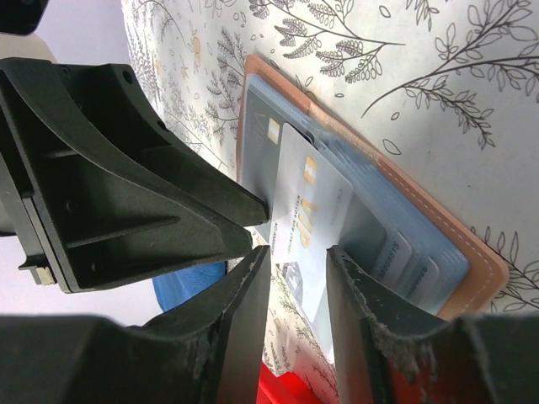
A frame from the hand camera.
fingertips—the white credit card at [315, 191] distance?
0.03 m
